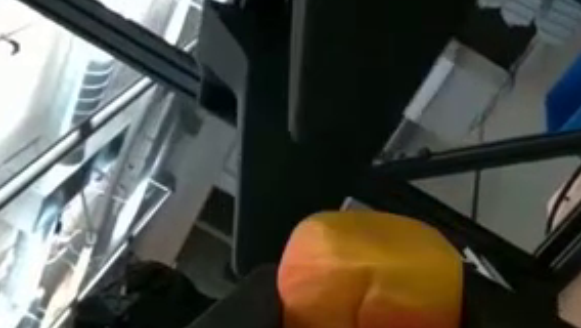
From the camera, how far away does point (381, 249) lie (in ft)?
0.31

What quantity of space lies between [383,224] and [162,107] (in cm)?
536.6

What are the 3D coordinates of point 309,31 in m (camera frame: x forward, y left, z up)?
(0.100, -0.003, 0.020)

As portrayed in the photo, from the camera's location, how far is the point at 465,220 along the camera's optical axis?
69.0 cm

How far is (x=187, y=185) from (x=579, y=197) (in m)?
4.94

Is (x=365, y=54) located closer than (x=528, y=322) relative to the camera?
No

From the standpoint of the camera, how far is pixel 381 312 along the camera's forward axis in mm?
89

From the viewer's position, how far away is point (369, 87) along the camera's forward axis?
0.10 m

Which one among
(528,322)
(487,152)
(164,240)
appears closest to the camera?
(528,322)

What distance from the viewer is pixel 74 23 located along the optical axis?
690 millimetres

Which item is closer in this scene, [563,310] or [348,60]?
[348,60]

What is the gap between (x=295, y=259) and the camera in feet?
0.32

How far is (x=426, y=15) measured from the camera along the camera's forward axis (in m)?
0.10

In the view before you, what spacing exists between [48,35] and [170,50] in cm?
400.4

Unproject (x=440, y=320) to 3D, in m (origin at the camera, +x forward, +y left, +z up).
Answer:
(0.090, -0.021, -0.021)

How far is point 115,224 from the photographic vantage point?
17.676ft

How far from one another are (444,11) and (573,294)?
633 mm

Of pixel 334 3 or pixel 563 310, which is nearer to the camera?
pixel 334 3

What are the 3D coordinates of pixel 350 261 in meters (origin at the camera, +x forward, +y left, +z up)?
(0.092, -0.008, -0.014)

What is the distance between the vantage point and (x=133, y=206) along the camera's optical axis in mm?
5382

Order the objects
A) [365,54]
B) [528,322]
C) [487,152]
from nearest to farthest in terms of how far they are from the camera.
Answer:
[528,322] < [365,54] < [487,152]

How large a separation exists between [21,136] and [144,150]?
3.411 feet

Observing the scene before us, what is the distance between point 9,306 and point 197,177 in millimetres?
1747
